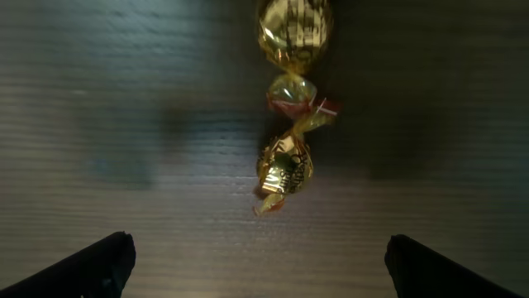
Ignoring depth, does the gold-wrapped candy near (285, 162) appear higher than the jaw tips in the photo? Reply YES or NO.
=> YES
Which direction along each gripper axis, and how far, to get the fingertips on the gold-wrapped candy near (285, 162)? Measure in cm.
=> right: 0.8 centimeters, then up: 2.2 centimeters, then forward: 1.5 centimeters
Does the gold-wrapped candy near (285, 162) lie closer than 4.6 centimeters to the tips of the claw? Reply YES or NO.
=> YES
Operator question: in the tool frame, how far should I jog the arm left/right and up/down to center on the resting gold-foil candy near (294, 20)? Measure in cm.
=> right: 0.9 centimeters, then up: 7.0 centimeters
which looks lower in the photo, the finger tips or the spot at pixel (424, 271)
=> the spot at pixel (424, 271)
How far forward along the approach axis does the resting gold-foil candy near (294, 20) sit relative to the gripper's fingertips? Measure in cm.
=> roughly 1.3 centimeters
